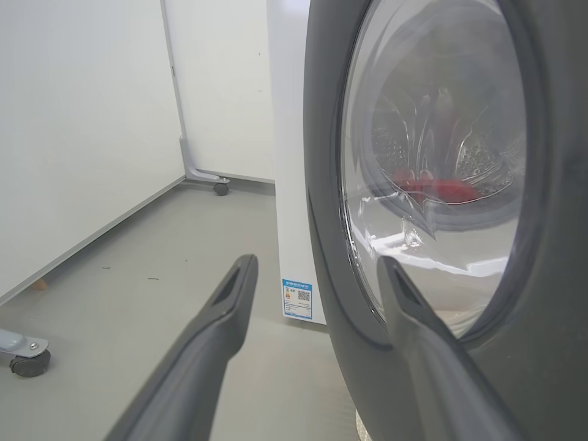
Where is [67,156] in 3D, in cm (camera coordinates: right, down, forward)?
(-57.5, -16.2, 80.3)

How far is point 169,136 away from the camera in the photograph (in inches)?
46.78

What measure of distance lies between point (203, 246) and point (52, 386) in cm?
49.7

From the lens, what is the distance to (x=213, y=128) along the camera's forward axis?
1.21m

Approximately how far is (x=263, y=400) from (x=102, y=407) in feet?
0.91

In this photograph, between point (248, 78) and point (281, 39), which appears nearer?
point (281, 39)

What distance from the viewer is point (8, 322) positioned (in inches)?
27.82

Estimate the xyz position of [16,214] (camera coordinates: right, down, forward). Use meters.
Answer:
(-0.617, -0.014, 0.697)

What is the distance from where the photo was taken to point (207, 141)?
1.25 metres

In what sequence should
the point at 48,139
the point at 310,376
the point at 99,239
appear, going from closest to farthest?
the point at 310,376
the point at 48,139
the point at 99,239

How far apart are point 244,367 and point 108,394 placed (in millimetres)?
243

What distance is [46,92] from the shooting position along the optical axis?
732mm

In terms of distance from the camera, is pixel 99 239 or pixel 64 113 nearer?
pixel 64 113

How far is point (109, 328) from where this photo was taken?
26.93 inches

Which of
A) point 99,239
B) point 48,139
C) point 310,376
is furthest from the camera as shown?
point 99,239

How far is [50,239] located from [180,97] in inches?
26.71

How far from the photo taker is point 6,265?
68.4cm

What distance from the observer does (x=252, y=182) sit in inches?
50.83

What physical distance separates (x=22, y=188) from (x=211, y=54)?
27.49 inches

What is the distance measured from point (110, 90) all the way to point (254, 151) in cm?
48.9

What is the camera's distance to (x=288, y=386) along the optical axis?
54.6 centimetres

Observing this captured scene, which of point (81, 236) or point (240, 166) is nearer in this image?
point (81, 236)

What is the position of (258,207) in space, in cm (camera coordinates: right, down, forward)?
(-13.9, -4.9, 120.8)
